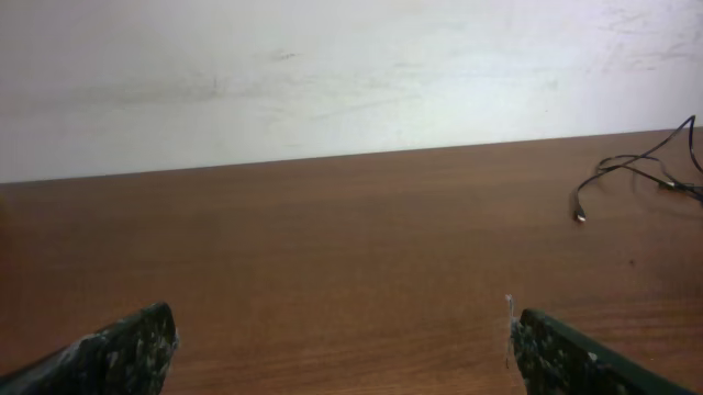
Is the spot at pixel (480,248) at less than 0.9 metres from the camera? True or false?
true
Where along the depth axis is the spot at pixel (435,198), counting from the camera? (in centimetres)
~48.6 centimetres
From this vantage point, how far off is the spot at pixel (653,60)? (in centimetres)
~60.2 centimetres
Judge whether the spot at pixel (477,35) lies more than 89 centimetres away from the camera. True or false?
false
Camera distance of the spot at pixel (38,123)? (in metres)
~0.561 metres
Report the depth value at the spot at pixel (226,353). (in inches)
~11.3 inches
